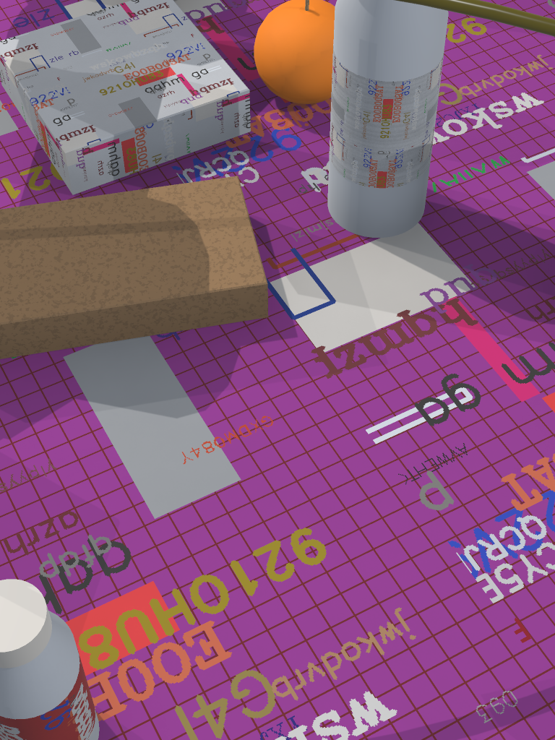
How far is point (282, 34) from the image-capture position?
29.91 inches

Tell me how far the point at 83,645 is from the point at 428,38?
0.35m

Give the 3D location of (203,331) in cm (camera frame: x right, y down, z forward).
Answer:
(-4.2, -2.2, 67.8)

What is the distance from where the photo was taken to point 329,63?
2.499 feet

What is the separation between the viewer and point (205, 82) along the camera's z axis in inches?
30.07

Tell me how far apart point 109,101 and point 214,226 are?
0.414ft

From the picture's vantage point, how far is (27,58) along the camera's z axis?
78.0cm

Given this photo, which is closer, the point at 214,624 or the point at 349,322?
the point at 214,624

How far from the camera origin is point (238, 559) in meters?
0.58

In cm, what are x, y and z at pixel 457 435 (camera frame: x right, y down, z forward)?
(9.5, 3.4, 63.2)

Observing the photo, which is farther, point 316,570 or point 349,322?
point 349,322

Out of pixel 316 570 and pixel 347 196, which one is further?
pixel 347 196

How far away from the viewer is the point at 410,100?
647 mm

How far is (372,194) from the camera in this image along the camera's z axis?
698mm

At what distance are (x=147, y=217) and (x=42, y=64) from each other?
0.509 ft

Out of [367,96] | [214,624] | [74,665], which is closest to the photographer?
[74,665]

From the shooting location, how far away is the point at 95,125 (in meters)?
0.74

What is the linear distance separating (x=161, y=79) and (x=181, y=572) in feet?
1.11

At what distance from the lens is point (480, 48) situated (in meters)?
0.84

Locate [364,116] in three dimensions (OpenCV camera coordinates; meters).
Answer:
(0.047, -0.138, 0.657)

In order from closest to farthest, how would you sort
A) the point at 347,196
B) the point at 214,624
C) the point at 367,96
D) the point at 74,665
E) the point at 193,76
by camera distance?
1. the point at 74,665
2. the point at 214,624
3. the point at 367,96
4. the point at 347,196
5. the point at 193,76

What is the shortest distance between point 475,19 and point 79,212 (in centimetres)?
34.5

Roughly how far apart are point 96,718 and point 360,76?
0.35 m
